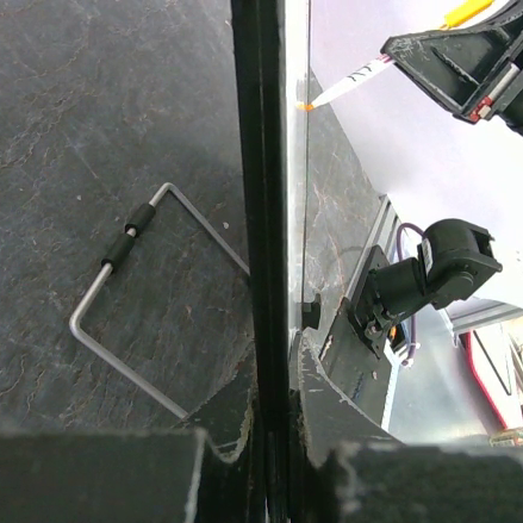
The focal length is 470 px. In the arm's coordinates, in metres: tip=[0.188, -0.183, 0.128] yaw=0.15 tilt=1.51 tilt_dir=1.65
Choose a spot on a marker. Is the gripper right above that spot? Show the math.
Marker: at (381, 62)
Where the gripper would land: (65, 429)
Gap right in the image ≈ 0.106 m
Gap up in the image ≈ 0.295 m
Image right, in the arm's axes = (cos(yaw), sin(yaw)) = (cos(0.15), sin(0.15)) = (0.989, 0.149)
Image up, in the arm's axes = (-sin(yaw), cos(yaw)) = (-0.149, 0.989)
Move = gap right × image right + gap up × image up = 0.106 × (0.989, 0.149) + 0.295 × (-0.149, 0.989) = (0.061, 0.308) m
New position = tip + move = (0.188, -0.183) + (0.061, 0.308) = (0.249, 0.125) m
Distance to move = √(0.061² + 0.308²) = 0.314 m
Lined up (within 0.02 m)? 0.314 ≥ 0.02, so no
